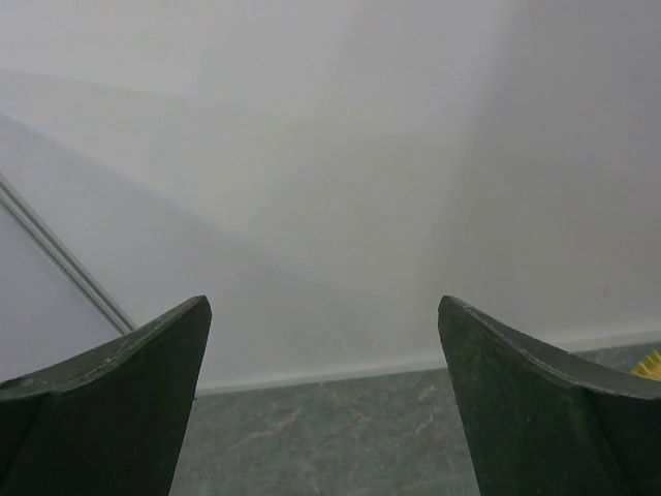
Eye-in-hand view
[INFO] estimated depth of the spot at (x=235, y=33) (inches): 21.6
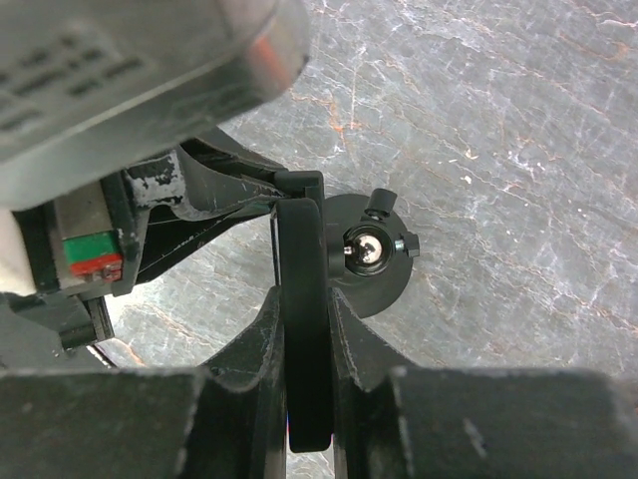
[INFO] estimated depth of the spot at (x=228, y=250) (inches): 14.0
